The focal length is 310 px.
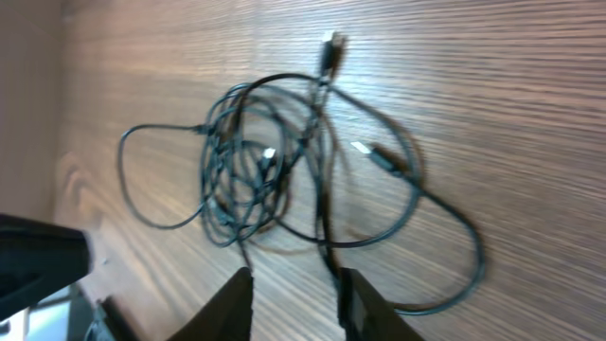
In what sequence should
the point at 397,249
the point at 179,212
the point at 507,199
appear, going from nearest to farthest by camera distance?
1. the point at 507,199
2. the point at 397,249
3. the point at 179,212

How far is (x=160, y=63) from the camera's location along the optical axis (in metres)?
0.37

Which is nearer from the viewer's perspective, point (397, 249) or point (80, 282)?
point (397, 249)

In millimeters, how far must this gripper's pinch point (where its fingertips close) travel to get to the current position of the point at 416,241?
100

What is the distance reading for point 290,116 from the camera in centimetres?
23.1

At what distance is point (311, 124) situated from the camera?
21.8cm

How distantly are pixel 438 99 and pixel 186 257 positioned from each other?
0.957ft

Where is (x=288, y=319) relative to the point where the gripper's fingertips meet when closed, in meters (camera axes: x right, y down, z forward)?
(-0.009, 0.080, 0.139)

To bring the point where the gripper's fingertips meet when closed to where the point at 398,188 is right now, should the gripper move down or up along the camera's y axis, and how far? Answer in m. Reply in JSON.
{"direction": "up", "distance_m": 0.024}

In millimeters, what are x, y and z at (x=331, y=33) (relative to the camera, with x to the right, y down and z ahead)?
(22, -92, 207)

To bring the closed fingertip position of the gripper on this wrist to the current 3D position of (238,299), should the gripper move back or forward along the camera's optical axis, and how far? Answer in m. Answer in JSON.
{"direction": "back", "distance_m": 0.022}

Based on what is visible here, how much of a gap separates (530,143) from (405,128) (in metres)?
0.06

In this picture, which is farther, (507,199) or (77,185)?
(77,185)

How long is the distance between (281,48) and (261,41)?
25 millimetres

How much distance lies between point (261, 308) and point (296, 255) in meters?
0.06

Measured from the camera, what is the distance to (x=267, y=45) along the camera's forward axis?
24.7cm

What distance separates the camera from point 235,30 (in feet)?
0.90

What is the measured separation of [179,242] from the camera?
34.1cm

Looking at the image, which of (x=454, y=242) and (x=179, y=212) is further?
(x=179, y=212)

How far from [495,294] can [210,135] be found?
9.92 inches

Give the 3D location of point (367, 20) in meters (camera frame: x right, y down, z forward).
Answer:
(0.042, -0.092, 0.189)

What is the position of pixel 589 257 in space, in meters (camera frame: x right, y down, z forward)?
(0.119, 0.036, 0.125)

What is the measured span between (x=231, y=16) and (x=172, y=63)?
11.0cm

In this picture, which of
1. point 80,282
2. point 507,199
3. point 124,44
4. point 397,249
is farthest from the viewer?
point 80,282

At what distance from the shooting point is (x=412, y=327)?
172mm

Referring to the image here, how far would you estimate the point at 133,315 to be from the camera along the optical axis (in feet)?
1.39

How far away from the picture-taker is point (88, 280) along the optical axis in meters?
0.55
